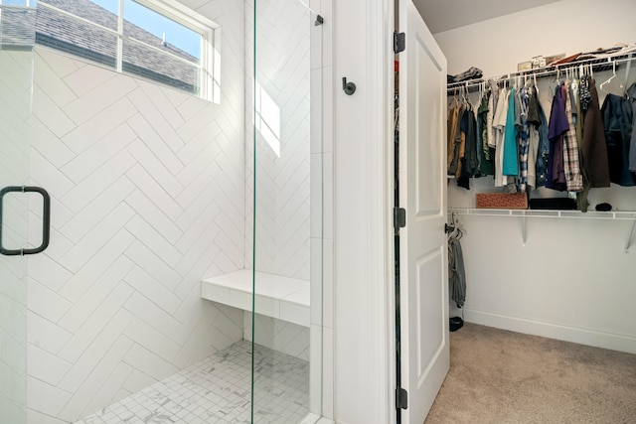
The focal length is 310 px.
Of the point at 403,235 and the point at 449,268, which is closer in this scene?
the point at 403,235

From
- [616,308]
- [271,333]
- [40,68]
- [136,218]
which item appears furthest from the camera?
[616,308]

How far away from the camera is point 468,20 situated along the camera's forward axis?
2.71 meters

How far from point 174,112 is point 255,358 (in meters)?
1.74

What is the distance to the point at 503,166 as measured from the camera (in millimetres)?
2318

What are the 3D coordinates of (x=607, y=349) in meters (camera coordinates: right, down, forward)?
(2.12, 1.00, 2.28)

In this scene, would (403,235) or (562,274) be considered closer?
(403,235)

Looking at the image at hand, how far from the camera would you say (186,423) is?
1.65 m

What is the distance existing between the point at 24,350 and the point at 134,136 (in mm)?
1294

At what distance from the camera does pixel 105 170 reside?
5.84 ft

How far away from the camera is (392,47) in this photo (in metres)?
1.30

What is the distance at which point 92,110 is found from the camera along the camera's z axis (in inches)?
67.9

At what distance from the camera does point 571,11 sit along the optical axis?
94.0 inches

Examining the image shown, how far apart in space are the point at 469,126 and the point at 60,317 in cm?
298

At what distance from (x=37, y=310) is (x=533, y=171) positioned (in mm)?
3131

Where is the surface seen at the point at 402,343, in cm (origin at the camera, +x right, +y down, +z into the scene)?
(35, 55, 130)

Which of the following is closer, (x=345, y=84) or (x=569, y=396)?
(x=345, y=84)

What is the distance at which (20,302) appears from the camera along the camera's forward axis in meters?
0.95

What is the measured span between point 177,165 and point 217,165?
1.03ft

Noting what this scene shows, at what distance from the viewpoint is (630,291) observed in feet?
7.34

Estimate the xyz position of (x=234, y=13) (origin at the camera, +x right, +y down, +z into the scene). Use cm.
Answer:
(-66, -157, 246)

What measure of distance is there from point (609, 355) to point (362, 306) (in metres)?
2.13

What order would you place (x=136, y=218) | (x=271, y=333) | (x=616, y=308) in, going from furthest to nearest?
1. (x=616, y=308)
2. (x=136, y=218)
3. (x=271, y=333)
